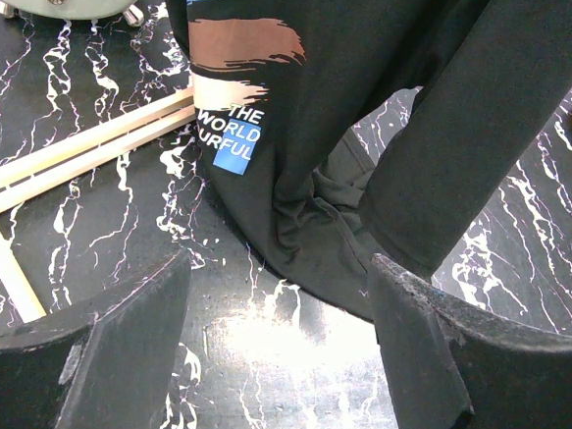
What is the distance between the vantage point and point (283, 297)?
1.254 ft

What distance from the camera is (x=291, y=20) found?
28.4 centimetres

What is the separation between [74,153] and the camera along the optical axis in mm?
383

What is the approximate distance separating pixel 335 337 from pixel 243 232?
137 millimetres

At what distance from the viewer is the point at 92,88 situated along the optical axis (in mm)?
455

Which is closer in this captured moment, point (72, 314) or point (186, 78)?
point (72, 314)

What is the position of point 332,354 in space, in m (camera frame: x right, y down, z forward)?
(0.044, 0.133, 0.366)

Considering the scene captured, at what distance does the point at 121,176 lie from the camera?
410 millimetres

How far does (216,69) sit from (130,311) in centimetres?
27.3

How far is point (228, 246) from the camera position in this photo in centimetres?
39.6

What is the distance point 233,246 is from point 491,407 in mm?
347

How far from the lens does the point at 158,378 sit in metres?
0.11

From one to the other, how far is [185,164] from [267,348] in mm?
217

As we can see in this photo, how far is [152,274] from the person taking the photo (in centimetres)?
11.5

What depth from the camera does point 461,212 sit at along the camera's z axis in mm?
253

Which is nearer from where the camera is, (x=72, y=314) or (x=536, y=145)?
(x=72, y=314)

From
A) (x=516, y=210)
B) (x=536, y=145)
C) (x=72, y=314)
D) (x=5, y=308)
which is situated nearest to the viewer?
(x=72, y=314)

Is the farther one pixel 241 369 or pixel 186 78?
pixel 186 78

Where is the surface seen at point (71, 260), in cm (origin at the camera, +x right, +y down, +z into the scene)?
(-20.5, 4.4, 36.3)

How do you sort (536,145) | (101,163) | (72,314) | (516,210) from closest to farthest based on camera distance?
(72,314), (101,163), (516,210), (536,145)

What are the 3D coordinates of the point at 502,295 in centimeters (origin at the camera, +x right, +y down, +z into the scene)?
(24.0, 9.0, 42.4)

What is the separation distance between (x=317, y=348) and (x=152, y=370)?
280 millimetres

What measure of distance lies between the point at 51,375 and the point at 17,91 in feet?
1.62
